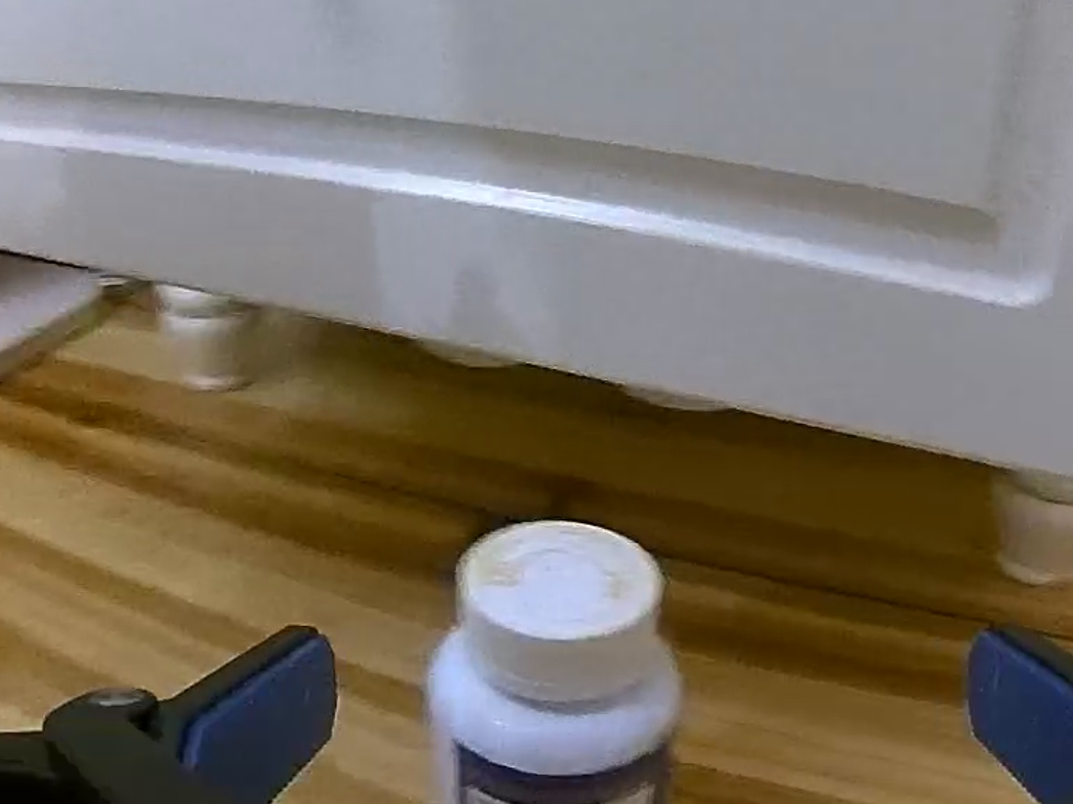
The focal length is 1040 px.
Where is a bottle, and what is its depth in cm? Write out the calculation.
Pixel: (551, 689)
Edges: (431, 719), (676, 719)
Span in the image = 676 - 431 = 245 px
Actual span: about 5.2 cm
Distance = focal length * actual span / span in the image = 1040 * 5.2 / 245 = 22.1 cm
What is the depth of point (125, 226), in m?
0.243
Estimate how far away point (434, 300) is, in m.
0.225
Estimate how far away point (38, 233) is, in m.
0.255
